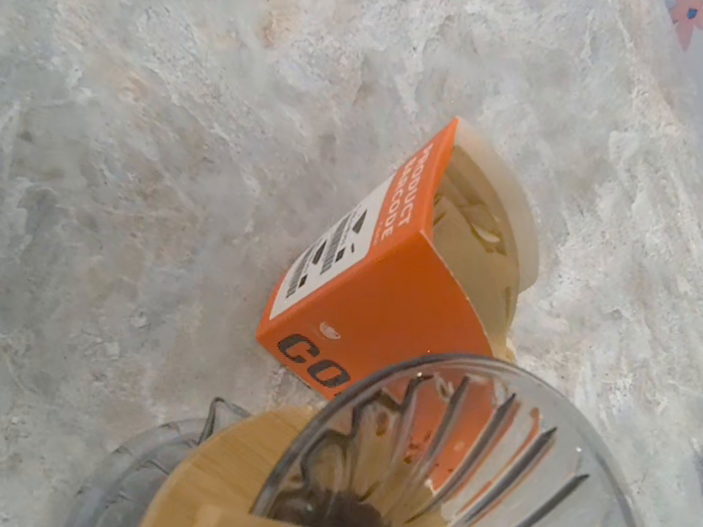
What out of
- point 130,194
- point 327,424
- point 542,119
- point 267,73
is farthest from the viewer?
point 542,119

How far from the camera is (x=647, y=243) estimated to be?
478mm

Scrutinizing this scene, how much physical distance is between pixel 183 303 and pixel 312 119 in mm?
122

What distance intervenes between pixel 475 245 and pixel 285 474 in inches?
6.89

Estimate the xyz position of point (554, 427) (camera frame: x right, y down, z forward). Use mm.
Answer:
(46, 36, 151)

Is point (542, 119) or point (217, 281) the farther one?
point (542, 119)

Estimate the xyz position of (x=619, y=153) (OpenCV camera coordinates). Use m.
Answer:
(0.191, -0.070, 0.490)

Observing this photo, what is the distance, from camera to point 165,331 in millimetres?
285

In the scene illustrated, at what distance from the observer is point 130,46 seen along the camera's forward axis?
1.038ft

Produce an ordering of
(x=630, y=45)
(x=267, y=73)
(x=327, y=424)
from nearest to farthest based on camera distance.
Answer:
(x=327, y=424) → (x=267, y=73) → (x=630, y=45)

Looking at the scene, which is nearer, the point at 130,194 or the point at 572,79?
the point at 130,194

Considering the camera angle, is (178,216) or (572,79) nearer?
(178,216)

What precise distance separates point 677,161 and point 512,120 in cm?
16.9

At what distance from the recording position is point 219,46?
1.122 feet

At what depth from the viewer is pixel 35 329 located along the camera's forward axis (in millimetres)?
258

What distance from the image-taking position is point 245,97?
34.1 centimetres

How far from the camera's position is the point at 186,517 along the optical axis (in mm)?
161

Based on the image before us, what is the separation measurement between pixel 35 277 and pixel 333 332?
0.400 feet

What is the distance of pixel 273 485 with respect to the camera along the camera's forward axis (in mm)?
107

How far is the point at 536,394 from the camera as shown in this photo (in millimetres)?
146

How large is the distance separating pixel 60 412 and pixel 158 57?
0.162 m

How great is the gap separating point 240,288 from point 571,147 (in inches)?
10.50

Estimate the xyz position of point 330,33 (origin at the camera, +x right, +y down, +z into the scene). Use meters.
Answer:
(-0.012, -0.117, 0.382)
